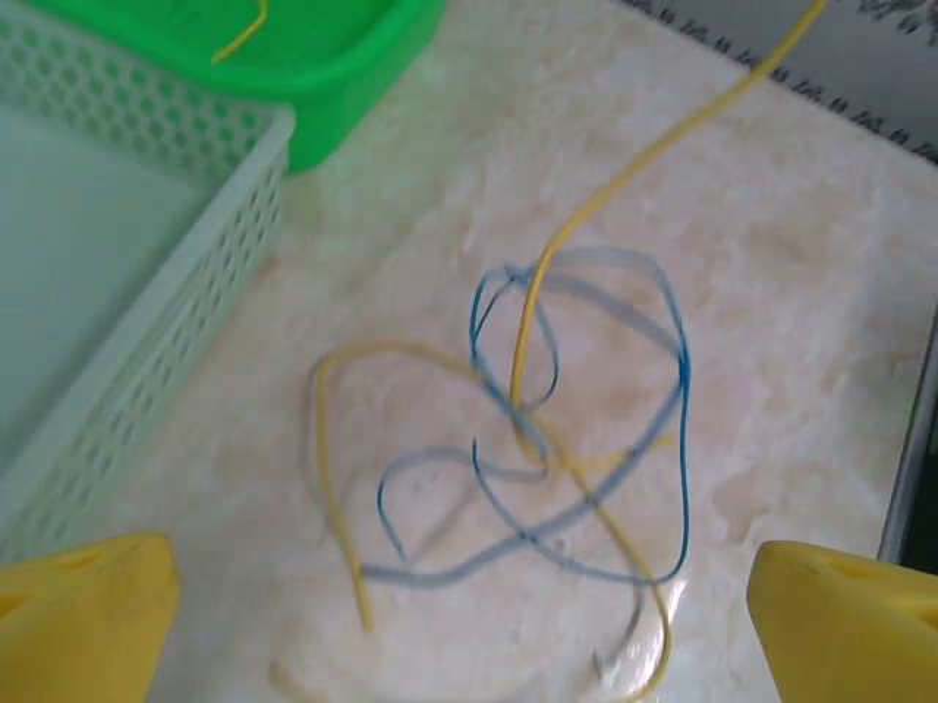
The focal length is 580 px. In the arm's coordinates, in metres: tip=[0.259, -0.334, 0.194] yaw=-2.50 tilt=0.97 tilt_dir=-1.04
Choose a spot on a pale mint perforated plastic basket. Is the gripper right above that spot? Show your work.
Pale mint perforated plastic basket: at (141, 179)
Going straight down, the gripper lands at: (395, 631)
Offset right in the image ≈ -0.163 m
Offset up in the image ≈ 0.233 m
Image right, in the arm's axes = (cos(yaw), sin(yaw)) = (cos(-2.50), sin(-2.50)) = (-0.801, -0.598)
Image up, in the arm's axes = (-sin(yaw), cos(yaw)) = (0.598, -0.801)
Move = offset right × image right + offset up × image up = -0.163 × (-0.801, -0.598) + 0.233 × (0.598, -0.801) = (0.270, -0.089) m
Target = tip + move = (0.259, -0.334) + (0.270, -0.089) = (0.529, -0.423) m
Length of the move = √(0.270² + (-0.089)²) = 0.284 m
Lined up (within 0.02 m)? 0.284 ≥ 0.02, so no
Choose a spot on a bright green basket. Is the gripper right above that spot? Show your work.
Bright green basket: at (340, 76)
Going straight down, the gripper lands at: (395, 631)
Offset right in the image ≈ -0.046 m
Offset up in the image ≈ 0.226 m
Image right, in the arm's axes = (cos(yaw), sin(yaw)) = (cos(-2.50), sin(-2.50)) = (-0.801, -0.598)
Image up, in the arm's axes = (-sin(yaw), cos(yaw)) = (0.598, -0.801)
Move = offset right × image right + offset up × image up = -0.046 × (-0.801, -0.598) + 0.226 × (0.598, -0.801) = (0.172, -0.154) m
Target = tip + move = (0.259, -0.334) + (0.172, -0.154) = (0.431, -0.488) m
Length of the move = √(0.172² + (-0.154)²) = 0.231 m
Lined up (within 0.02 m)? 0.231 ≥ 0.02, so no
